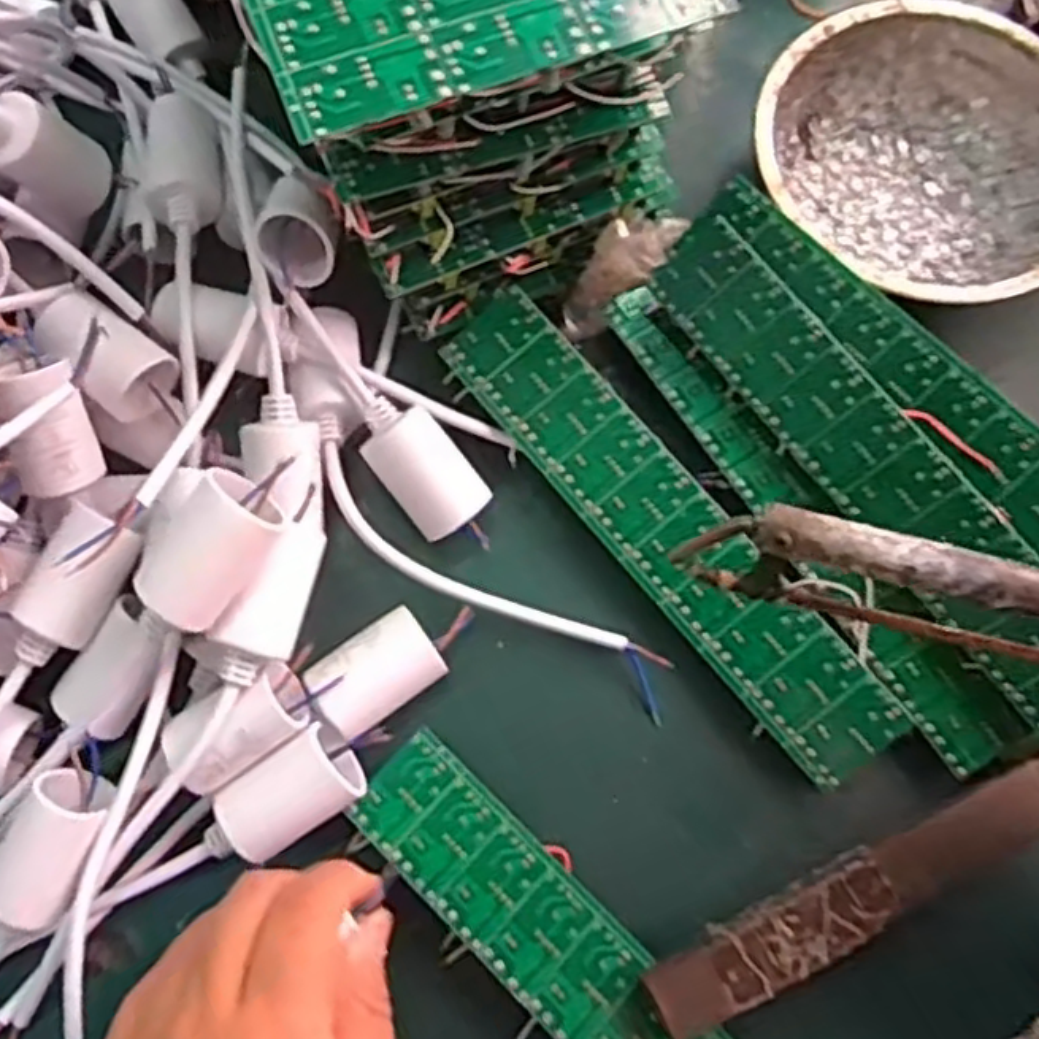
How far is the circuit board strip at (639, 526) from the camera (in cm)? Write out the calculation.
Edges: (470, 315), (872, 759)
Real span ≈ 21.4 cm
Apparent span = √((872 − 470)² + (759 − 315)²) = 599 px
Focal length ≈ 980 px
Distance = focal length × real span / apparent span = 980 × 21.4 / 599 = 35.0 cm
